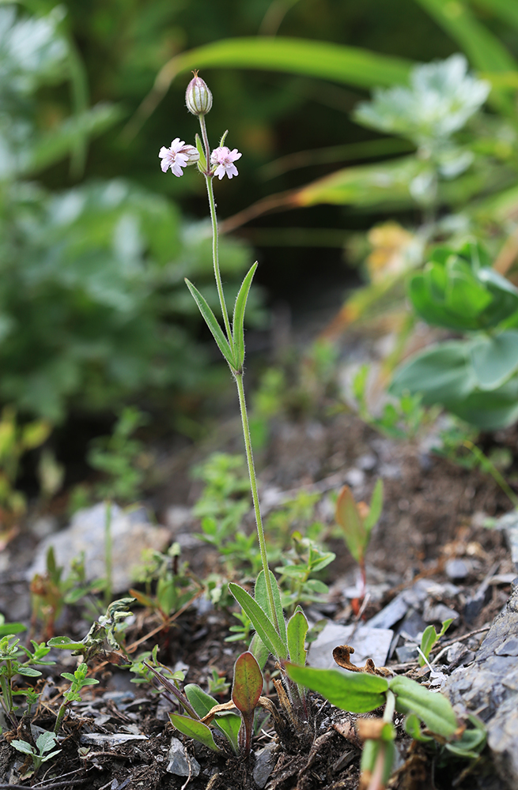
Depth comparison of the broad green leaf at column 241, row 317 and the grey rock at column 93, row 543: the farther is the grey rock.
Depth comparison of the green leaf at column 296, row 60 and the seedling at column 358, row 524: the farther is the green leaf.
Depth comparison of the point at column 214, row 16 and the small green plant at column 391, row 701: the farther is the point at column 214, row 16.
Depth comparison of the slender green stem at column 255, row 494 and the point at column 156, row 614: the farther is the point at column 156, row 614.
